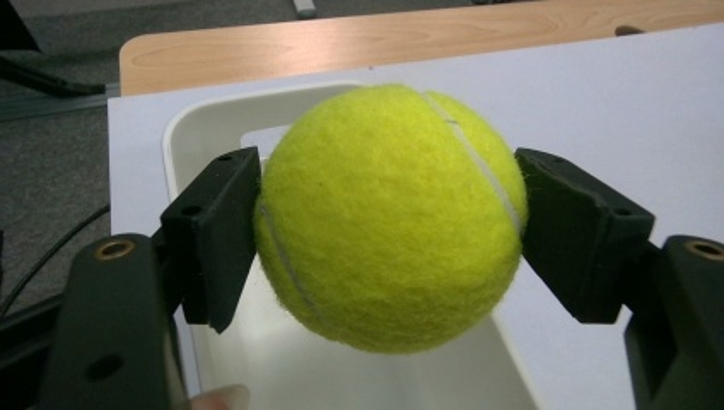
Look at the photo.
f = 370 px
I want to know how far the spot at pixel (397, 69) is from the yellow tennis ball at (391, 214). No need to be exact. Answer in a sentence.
As the crow flies, the spot at pixel (397, 69) to the yellow tennis ball at (391, 214) is 0.28m.
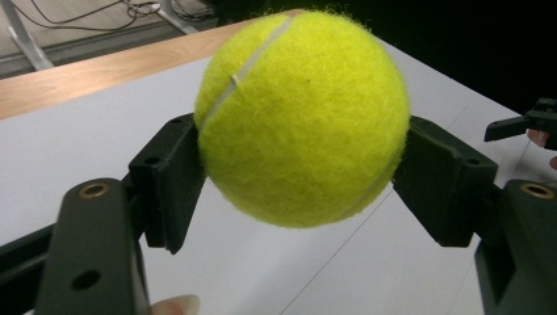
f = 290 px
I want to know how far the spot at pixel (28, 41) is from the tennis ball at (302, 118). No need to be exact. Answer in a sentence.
As the crow flies, the spot at pixel (28, 41) to the tennis ball at (302, 118) is 1.93m.
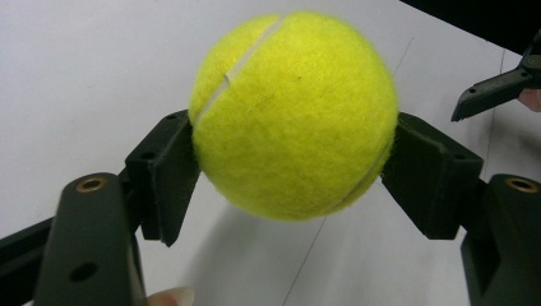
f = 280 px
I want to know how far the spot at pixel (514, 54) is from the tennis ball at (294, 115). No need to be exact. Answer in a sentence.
As the crow flies, the spot at pixel (514, 54) to the tennis ball at (294, 115) is 0.37m.
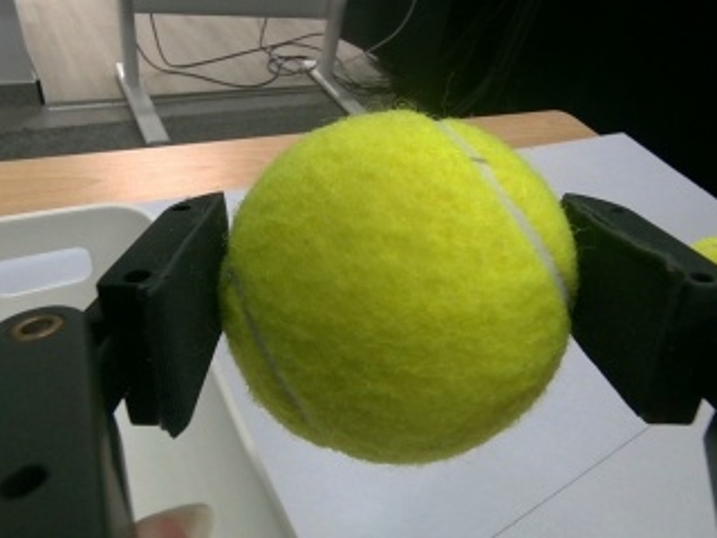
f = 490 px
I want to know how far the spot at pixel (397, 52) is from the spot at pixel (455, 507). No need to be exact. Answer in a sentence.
As the crow flies, the spot at pixel (397, 52) to the spot at pixel (455, 507) is 2.09m.
